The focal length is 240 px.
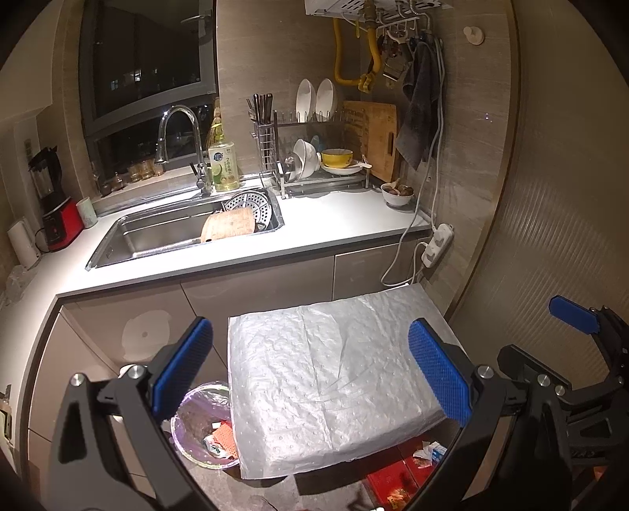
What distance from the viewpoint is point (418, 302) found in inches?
25.99

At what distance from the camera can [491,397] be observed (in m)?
0.054

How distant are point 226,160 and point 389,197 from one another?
0.652 m

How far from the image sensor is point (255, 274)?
0.657 meters

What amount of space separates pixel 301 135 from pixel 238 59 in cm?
46.6

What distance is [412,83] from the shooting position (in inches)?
19.85

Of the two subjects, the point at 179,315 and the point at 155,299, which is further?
the point at 179,315

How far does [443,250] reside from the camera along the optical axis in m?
0.686

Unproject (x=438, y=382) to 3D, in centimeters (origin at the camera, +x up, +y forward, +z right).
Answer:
(-5.3, 8.2, 5.4)

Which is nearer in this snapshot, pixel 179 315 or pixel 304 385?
pixel 304 385

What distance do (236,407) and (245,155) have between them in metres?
0.969

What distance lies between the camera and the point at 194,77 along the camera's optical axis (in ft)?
2.595

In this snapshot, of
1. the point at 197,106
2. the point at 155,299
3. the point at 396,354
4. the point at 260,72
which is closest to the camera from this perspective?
the point at 396,354

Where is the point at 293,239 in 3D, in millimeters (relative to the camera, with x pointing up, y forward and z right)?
(45, 662, -45)

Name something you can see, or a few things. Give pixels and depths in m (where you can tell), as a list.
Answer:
- wooden board [228,225]: 0.778 m
- trash bin [200,424]: 0.584 m
- dish rack [328,182]: 0.905 m
- faucet [197,139]: 0.837 m
- white countertop [334,220]: 0.744 m
- red box [397,472]

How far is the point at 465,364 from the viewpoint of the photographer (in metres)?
0.076

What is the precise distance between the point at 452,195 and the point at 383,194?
0.250m

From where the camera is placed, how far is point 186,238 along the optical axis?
1.004 metres
